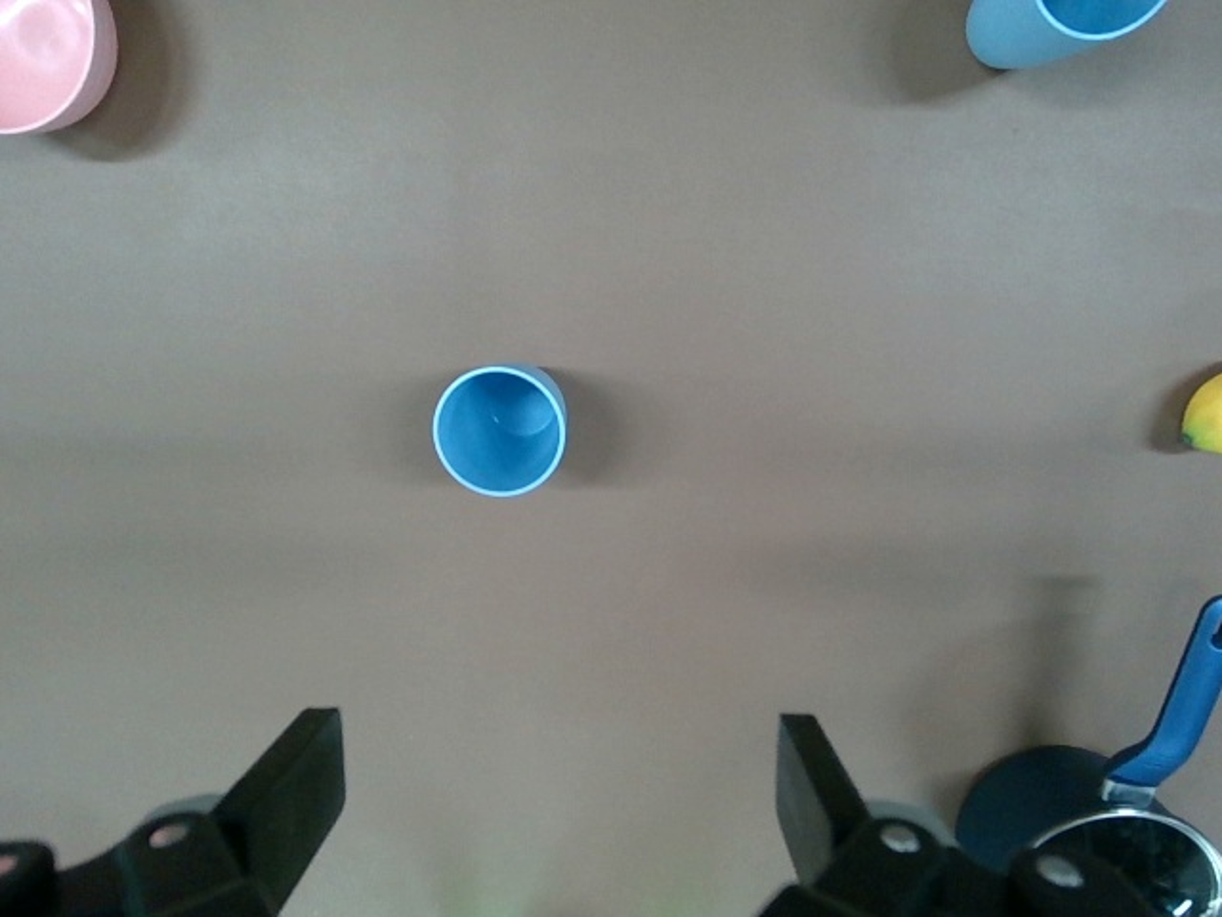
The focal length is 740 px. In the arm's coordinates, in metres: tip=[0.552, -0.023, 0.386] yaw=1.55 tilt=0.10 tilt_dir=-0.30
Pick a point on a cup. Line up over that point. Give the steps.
Cup: at (503, 419)
Spot straight below the gripper: (611, 428)
Error right in the image ≈ -0.078 m
Error up in the image ≈ 0.008 m
Image right, in the arm's axes = (cos(yaw), sin(yaw)) = (cos(1.55), sin(1.55)) = (0.021, 1.000)
Image up, in the arm's axes = (-sin(yaw), cos(yaw)) = (-1.000, 0.021)
Move = error right · image right + error up · image up = -0.078 · (0.021, 1.000) + 0.008 · (-1.000, 0.021) = (-0.010, -0.078) m
Goal = tip + move = (0.552, -0.023) + (-0.010, -0.078) = (0.542, -0.101) m
Distance to move = √((-0.010)² + (-0.078)²) = 0.079 m
Lined up before the move (within 0.02 m)? 0.079 ≥ 0.02, so no
